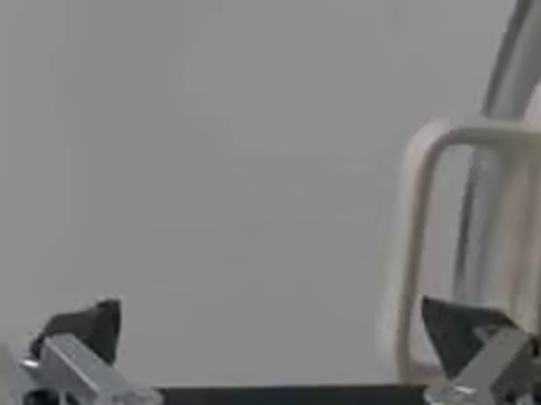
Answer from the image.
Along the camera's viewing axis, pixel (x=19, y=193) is 0.590 m out.
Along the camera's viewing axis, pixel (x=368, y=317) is 0.606 m out.
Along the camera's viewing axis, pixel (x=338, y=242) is 0.595 m out.
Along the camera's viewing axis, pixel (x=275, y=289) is 0.602 m out.
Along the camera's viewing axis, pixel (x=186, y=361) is 0.613 m out.
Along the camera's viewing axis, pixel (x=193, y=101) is 0.574 m out.
